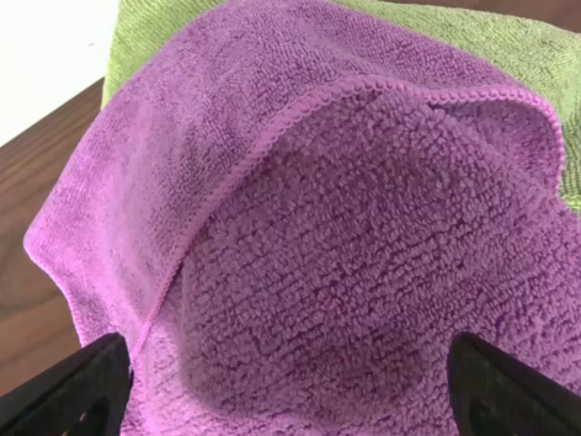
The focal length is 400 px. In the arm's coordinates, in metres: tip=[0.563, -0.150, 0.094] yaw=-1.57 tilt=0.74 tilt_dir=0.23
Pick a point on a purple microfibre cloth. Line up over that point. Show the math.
Purple microfibre cloth: pixel (304, 217)
Spot straight below the gripper: (324, 353)
Error right in the picture ≈ 0.005 m, ignoring height (the point only appears left of the landing spot because of the viewpoint)
Error up in the picture ≈ 0.037 m
Picture right, in the arm's axes = (cos(yaw), sin(yaw)) = (cos(-1.57), sin(-1.57)) = (0.001, -1.000)
Picture up, in the arm's axes = (-sin(yaw), cos(yaw)) = (1.000, 0.001)
Move = error right × picture right + error up × picture up = 0.005 × (0.001, -1.000) + 0.037 × (1.000, 0.001) = (0.037, -0.005) m
Target = tip + move = (0.563, -0.150) + (0.037, -0.005) = (0.600, -0.155) m
Length of the move = √(0.037² + (-0.005)²) = 0.037 m
Lined up already (within 0.02 m)? 0.037 ≥ 0.02, so no
